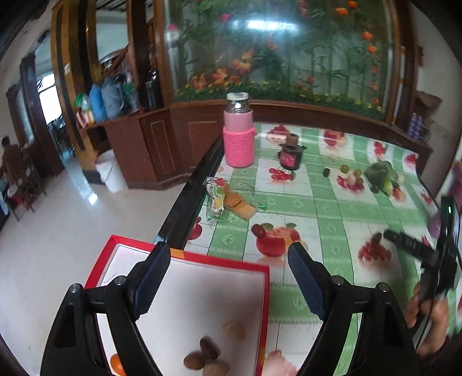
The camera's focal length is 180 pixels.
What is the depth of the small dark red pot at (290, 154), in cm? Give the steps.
True size ≈ 5.7 cm
Edge pixels: (280, 148), (302, 155)
Size in the image = √((302 - 280)² + (155 - 148)²) = 23 px
Distance = focal length × true size / size in the image = 180 × 5.7 / 23 = 44.6 cm
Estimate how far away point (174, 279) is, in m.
0.23
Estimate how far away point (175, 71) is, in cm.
104.9
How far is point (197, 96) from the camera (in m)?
1.15
